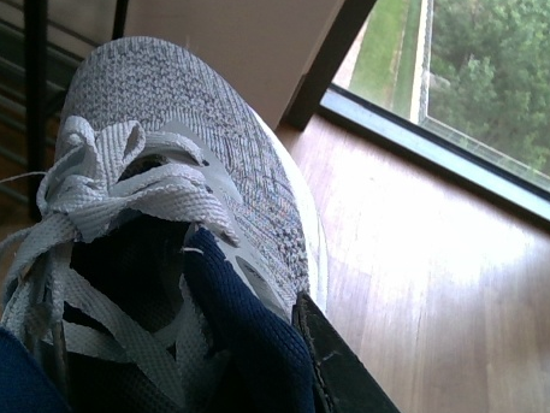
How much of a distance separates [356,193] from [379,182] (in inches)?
3.40

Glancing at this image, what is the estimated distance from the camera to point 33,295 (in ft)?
0.31

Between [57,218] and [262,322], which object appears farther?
[57,218]

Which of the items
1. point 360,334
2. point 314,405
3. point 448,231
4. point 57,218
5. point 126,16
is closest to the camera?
point 314,405

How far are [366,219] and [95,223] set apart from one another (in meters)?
0.87

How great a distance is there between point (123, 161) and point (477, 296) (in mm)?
937

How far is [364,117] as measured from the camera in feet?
3.79

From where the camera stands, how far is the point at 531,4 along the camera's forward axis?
92.8 centimetres

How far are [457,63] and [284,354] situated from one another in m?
1.12

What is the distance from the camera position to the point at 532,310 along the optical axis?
966mm

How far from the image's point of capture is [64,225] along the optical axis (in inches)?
3.60

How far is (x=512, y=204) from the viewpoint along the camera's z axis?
1.19 m

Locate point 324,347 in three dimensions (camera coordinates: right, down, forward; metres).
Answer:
(0.008, 0.023, 0.078)

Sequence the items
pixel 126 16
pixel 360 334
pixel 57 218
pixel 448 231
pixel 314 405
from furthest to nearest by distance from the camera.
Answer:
pixel 448 231 > pixel 360 334 > pixel 126 16 > pixel 57 218 > pixel 314 405

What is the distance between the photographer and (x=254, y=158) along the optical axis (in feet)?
0.51

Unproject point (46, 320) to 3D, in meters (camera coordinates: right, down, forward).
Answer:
(-0.045, 0.023, 0.092)

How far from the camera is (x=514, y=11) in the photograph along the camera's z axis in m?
0.95

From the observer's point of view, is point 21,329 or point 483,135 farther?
point 483,135

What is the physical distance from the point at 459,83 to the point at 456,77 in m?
0.02

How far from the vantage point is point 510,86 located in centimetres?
106.8

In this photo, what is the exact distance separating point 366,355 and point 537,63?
71.3 centimetres

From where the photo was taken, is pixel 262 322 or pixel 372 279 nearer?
pixel 262 322

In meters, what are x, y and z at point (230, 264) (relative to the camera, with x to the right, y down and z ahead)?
(-0.008, 0.010, 0.082)
